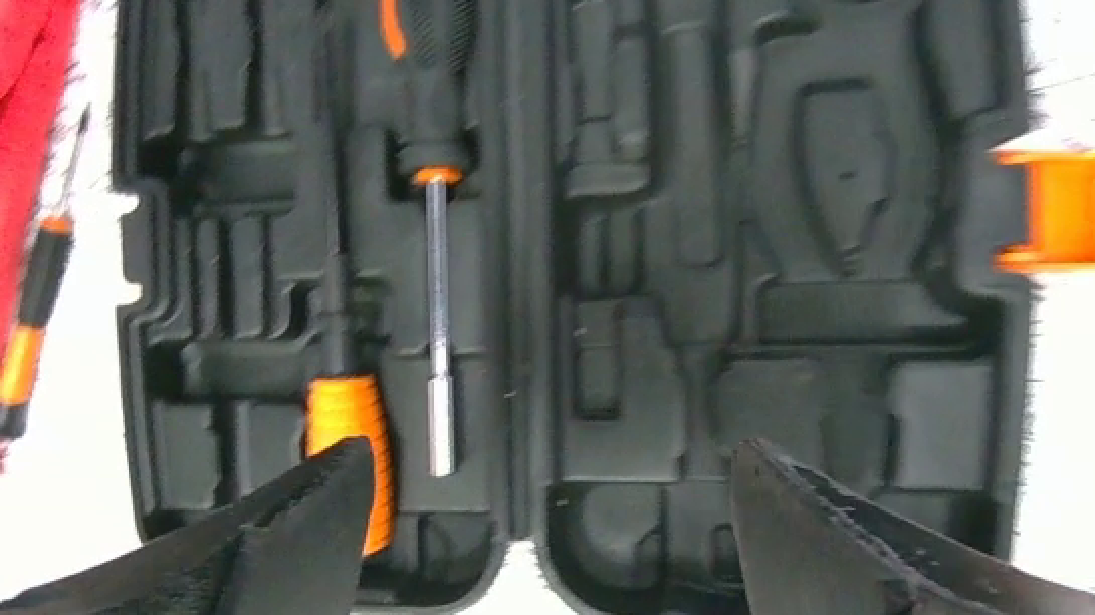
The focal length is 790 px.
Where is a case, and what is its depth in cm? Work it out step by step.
Pixel: (736, 214)
Endpoints: (125, 252), (999, 252)
Span in the image = 999 - 125 = 874 px
Actual span ≈ 28.5 cm
Depth = focal length · actual span / span in the image = 790 · 28.5 / 874 = 25.8 cm
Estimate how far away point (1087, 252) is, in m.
0.233
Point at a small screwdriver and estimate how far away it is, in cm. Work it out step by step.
Pixel: (53, 244)
Endpoints: (1, 439), (86, 108)
Span in the image = √((86 - 1)² + (439 - 108)²) = 342 px
Actual span ≈ 14.2 cm
Depth = focal length · actual span / span in the image = 790 · 14.2 / 342 = 32.8 cm
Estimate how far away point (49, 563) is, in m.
0.333
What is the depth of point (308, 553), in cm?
11.5
